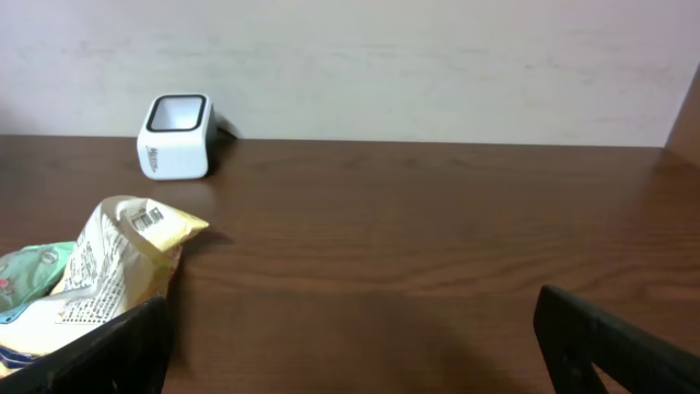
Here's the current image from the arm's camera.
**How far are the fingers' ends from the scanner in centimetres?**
43 centimetres

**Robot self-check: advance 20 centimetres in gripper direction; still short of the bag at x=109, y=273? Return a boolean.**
false

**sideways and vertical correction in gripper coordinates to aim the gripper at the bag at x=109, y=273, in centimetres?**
16 centimetres left, then 7 centimetres down

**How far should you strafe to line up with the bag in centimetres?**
16 centimetres left

